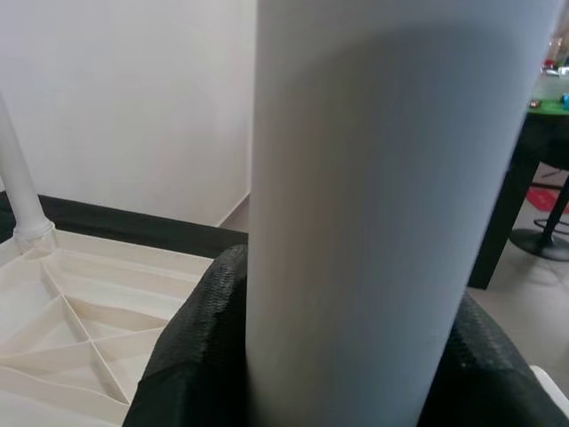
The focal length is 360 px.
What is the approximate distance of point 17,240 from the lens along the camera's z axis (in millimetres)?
510

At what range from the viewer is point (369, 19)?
0.044 meters

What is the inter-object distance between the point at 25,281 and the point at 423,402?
54.4cm

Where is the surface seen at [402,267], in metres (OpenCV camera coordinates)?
(0.018, 0.009, 0.057)

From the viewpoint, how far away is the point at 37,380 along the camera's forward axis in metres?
0.334

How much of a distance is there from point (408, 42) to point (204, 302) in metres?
0.053

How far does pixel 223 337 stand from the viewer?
0.061 metres

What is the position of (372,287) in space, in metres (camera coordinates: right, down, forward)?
(0.013, 0.012, 0.058)

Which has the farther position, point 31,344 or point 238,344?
point 31,344

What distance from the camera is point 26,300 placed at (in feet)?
1.430

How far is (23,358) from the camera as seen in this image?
355 mm

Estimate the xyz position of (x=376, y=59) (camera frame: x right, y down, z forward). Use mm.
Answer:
(11, -19, 45)

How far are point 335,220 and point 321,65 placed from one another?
22mm

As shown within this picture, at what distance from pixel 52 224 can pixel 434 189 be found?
2.008 ft

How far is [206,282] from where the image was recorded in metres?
0.072

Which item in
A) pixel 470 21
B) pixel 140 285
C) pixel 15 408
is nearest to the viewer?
pixel 470 21

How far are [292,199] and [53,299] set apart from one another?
18.99 inches

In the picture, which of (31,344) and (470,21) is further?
(31,344)

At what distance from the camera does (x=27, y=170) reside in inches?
20.28

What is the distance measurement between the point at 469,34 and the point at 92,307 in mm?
477

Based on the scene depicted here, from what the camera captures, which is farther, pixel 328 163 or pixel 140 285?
pixel 140 285

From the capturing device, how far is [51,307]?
0.419 meters

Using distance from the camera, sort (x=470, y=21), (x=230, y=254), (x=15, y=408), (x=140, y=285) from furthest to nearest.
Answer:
(x=140, y=285) → (x=15, y=408) → (x=230, y=254) → (x=470, y=21)
